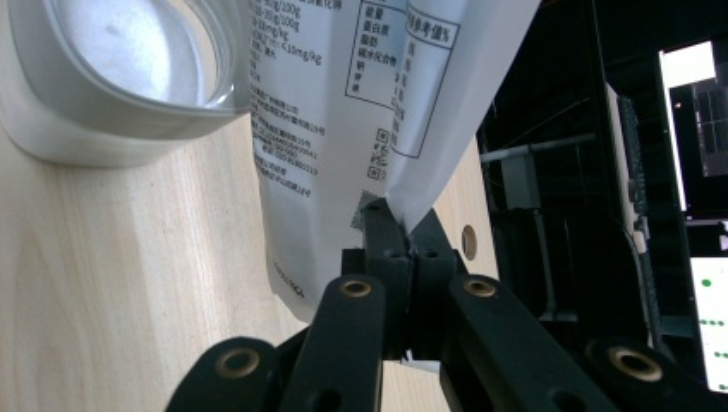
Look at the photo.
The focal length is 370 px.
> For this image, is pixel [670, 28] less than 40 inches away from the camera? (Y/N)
N
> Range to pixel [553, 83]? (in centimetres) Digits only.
173.8
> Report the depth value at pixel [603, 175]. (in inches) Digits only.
49.8
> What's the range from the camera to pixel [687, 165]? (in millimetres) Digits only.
1274
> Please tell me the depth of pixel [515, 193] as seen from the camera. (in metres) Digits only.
1.794
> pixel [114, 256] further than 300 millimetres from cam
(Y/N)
N
